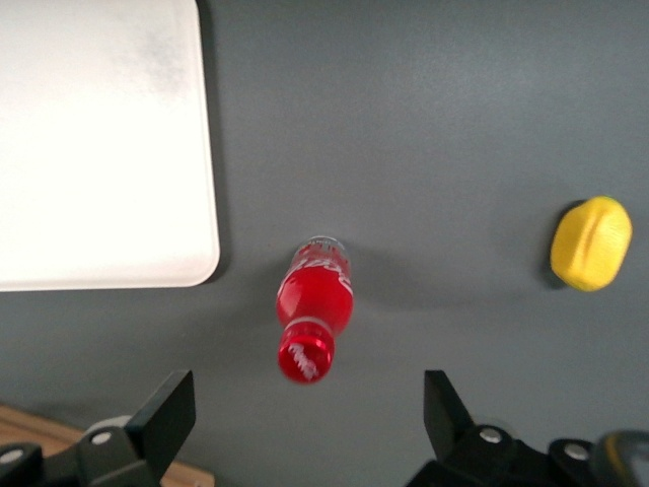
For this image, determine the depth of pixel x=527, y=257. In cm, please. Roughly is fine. 36 cm.
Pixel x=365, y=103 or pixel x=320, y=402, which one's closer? Pixel x=365, y=103.
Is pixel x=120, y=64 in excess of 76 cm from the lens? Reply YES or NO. NO.
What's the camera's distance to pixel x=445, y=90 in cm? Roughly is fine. 33 cm.
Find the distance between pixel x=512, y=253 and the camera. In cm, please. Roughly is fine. 36 cm.
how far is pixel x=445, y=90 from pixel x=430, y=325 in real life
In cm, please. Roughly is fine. 22 cm.
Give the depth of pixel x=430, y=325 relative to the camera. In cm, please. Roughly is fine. 38 cm.
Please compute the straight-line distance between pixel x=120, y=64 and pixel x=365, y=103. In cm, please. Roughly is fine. 21 cm.
